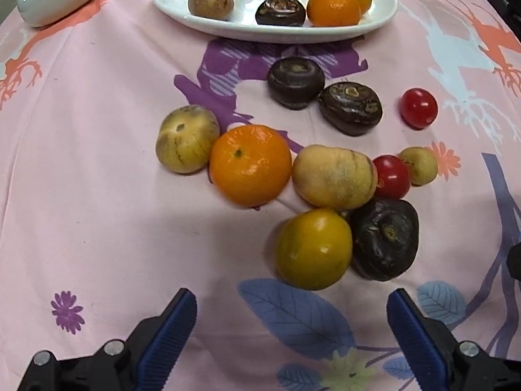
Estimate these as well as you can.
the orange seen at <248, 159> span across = 0.043 m
